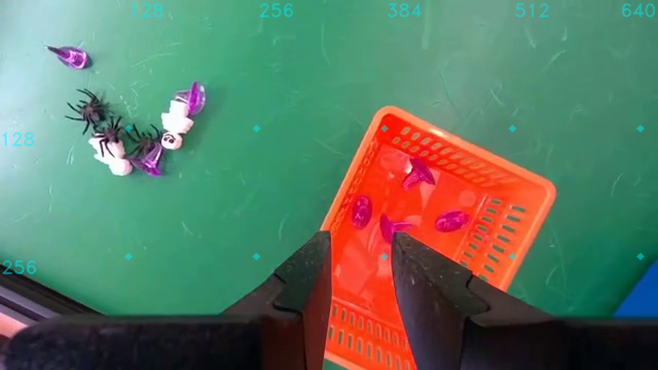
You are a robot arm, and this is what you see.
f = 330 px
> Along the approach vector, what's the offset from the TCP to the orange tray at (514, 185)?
Close to 9.6 cm.
